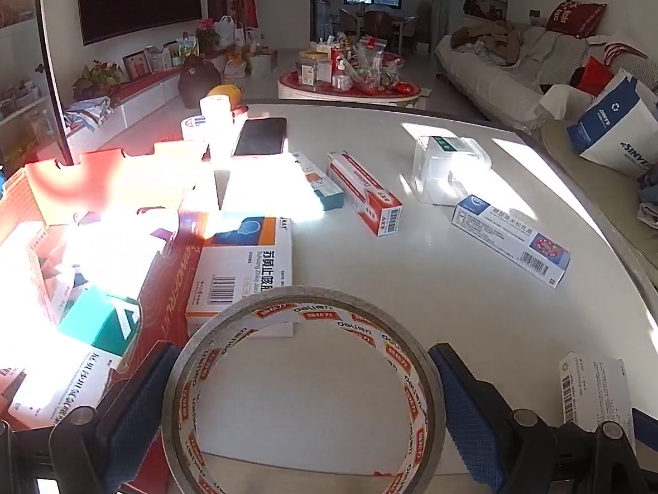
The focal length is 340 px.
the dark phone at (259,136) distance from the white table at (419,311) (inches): 14.8
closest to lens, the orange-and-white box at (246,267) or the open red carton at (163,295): open red carton
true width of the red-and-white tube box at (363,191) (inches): 1.5
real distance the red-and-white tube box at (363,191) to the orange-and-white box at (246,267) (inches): 6.0
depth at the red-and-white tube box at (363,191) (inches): 13.7
